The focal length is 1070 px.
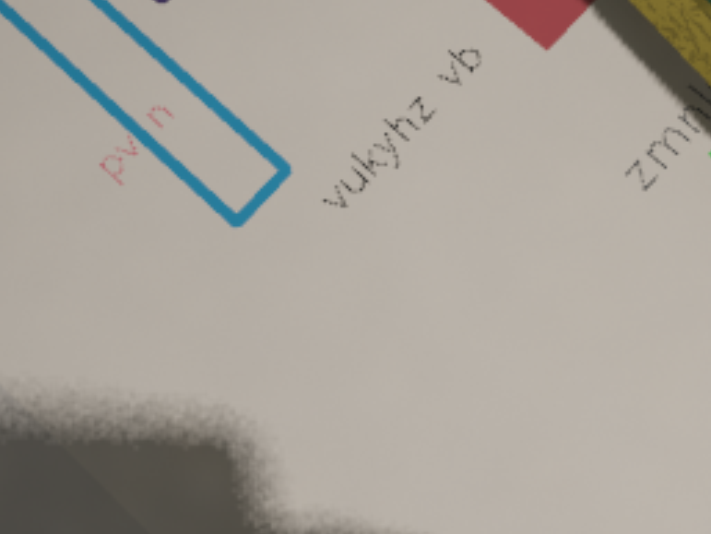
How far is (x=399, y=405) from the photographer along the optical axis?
0.178 meters

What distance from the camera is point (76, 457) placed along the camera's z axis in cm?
17.5

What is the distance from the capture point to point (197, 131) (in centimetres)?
18.2

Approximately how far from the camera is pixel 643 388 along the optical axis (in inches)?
7.11

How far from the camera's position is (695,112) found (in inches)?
7.35

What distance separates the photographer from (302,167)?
0.183m
